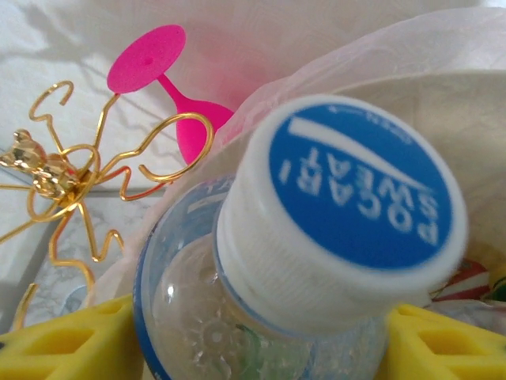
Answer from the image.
In image terms, the vertical direction the bottle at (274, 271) must move to reach the blue label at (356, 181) is up.
To reach the blue label, the bottle would have to move horizontally in the image, toward the right.
